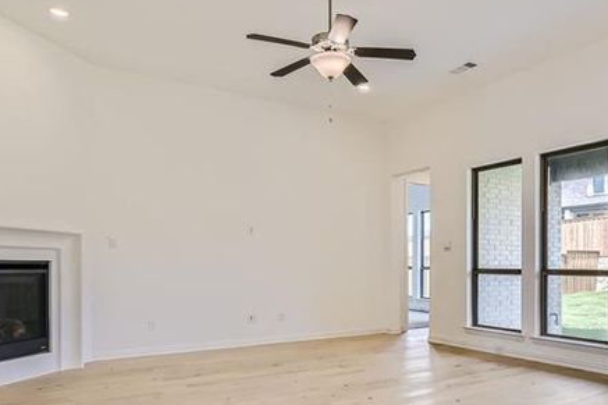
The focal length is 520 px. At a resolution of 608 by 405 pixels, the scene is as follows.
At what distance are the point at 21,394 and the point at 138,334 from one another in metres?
1.74

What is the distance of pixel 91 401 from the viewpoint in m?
4.27

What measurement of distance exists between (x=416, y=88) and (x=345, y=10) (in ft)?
7.34

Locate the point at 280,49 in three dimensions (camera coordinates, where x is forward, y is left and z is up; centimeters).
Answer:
(568, 19, 153)

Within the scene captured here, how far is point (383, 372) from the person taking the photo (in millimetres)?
5062

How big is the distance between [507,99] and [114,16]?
421cm

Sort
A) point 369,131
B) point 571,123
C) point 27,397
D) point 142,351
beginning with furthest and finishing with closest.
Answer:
point 369,131 → point 142,351 → point 571,123 → point 27,397

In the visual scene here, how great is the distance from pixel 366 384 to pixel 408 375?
0.59m

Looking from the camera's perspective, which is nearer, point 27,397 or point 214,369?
point 27,397

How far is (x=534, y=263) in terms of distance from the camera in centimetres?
557

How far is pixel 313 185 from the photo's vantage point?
7659 millimetres

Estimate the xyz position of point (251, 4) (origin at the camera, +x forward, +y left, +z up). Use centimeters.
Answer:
(472, 39, 162)

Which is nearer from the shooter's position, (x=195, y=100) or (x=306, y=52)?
(x=306, y=52)

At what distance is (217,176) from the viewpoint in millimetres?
7002

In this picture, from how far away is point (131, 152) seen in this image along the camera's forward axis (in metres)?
6.53

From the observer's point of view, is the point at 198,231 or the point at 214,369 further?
the point at 198,231

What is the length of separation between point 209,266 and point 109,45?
2666mm

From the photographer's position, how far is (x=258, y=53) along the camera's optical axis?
578 cm

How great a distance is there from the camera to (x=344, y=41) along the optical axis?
3.89 meters

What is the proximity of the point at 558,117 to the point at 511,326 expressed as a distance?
248cm

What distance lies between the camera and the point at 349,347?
662cm

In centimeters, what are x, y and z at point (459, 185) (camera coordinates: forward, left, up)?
(674, -209, 21)

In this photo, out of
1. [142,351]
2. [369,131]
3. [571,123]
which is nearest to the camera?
[571,123]
